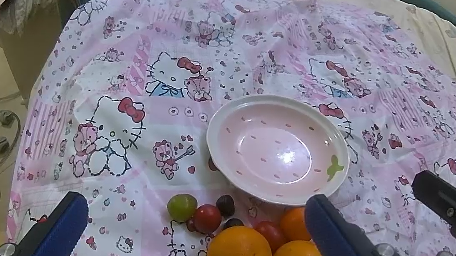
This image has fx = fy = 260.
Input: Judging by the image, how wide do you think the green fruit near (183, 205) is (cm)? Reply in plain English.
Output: To fit around the green fruit near (183, 205), the fingers should spread 2.8cm.
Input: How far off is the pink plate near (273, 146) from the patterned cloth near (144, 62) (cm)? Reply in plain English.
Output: The estimated distance from the pink plate near (273, 146) to the patterned cloth near (144, 62) is 26.5cm.
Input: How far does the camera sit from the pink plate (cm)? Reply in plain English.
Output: Relative to the camera, the pink plate sits at a depth of 35.1cm.
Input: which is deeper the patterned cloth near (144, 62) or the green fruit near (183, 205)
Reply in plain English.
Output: Between the patterned cloth near (144, 62) and the green fruit near (183, 205), the one lying at greater depth is the patterned cloth.
